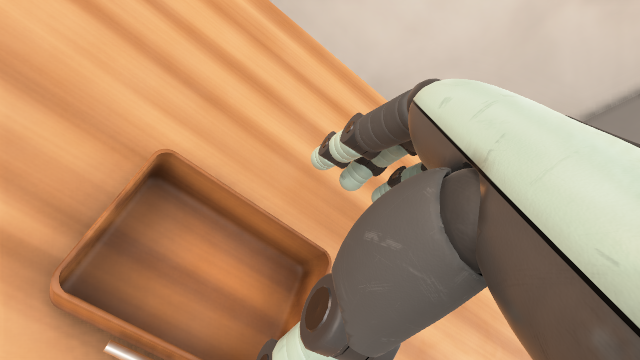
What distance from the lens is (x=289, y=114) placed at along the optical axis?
36.4cm

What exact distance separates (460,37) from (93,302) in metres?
1.097

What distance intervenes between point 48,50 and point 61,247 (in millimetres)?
141

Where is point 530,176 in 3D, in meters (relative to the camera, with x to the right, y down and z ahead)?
(0.035, -0.001, 0.062)

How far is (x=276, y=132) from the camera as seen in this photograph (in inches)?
13.59

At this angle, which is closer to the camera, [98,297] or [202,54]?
[98,297]

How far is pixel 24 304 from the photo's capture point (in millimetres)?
198

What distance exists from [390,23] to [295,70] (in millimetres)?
800

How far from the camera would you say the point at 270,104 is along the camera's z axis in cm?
35.5

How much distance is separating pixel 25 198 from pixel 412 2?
1037 millimetres

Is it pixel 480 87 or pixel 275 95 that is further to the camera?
pixel 275 95

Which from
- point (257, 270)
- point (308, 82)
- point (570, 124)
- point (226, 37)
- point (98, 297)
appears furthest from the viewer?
point (308, 82)

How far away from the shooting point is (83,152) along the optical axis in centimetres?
24.5

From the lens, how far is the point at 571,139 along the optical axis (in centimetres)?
6.4

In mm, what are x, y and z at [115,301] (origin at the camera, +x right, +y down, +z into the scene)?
(-118, 70, 217)

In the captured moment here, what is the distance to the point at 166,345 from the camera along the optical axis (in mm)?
189

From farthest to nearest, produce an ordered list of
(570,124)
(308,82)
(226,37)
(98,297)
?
1. (308,82)
2. (226,37)
3. (98,297)
4. (570,124)

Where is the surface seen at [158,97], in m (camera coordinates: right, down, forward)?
(-0.126, -0.064, 0.292)

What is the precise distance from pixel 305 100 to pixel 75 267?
25.0 cm

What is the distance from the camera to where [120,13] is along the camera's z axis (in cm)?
30.4

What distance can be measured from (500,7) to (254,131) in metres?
0.917

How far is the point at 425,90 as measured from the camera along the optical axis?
113 mm
